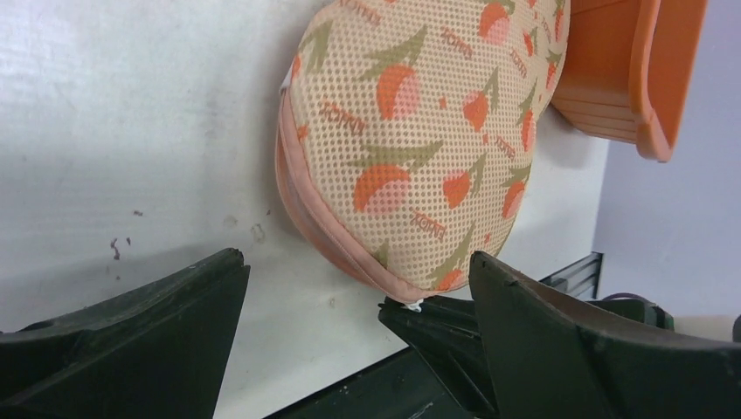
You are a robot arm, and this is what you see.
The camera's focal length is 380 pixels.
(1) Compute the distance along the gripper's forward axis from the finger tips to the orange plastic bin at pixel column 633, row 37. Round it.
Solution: approximately 8in
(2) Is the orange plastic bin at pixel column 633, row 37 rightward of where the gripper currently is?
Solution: yes
